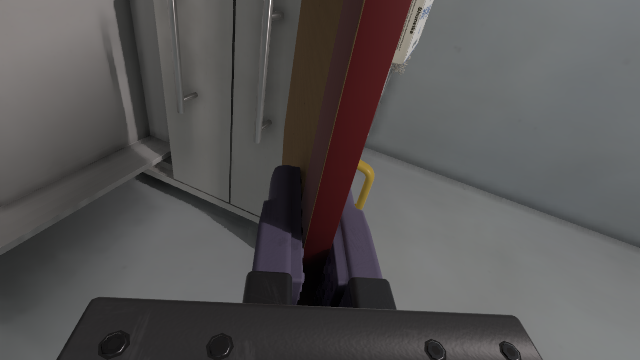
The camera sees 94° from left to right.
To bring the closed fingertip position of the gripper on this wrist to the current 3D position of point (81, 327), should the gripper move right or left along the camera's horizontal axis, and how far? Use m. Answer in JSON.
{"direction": "left", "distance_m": 0.036}

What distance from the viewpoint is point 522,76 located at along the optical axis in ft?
2.707

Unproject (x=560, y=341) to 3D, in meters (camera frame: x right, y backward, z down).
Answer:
(0.492, -0.616, 0.330)

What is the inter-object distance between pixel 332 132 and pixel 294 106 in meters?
0.158

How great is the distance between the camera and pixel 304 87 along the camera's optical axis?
0.150 meters

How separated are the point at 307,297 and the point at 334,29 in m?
0.085

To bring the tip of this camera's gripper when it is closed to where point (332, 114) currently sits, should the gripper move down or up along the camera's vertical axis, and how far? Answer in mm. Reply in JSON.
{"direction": "up", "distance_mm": 24}

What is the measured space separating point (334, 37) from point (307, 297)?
0.274ft

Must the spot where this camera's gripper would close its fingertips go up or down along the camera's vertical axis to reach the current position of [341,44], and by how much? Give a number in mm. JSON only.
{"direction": "up", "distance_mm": 39}

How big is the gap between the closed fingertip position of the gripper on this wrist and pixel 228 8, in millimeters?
406

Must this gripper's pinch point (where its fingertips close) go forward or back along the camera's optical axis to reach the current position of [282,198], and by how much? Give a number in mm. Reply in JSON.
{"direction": "back", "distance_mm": 30}

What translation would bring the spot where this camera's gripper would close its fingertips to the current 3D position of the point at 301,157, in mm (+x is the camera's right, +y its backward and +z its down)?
(-1, 6, -19)

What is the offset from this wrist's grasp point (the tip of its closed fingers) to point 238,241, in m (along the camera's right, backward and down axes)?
(-0.171, -0.525, 0.124)

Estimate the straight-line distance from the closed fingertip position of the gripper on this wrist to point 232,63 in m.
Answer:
0.410

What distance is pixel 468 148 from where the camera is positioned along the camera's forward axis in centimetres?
97.5

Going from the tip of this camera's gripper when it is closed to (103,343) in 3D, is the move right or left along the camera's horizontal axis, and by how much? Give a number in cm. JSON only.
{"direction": "left", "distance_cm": 3.1}

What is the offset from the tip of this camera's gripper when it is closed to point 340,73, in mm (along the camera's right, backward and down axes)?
(11, 68, -32)

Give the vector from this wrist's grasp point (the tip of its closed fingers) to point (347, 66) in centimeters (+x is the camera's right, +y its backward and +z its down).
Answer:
(1.2, 7.3, -3.2)

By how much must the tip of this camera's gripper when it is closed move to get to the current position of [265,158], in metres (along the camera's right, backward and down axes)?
(-0.091, -0.410, -0.048)

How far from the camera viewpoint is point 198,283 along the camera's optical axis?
22.08 inches
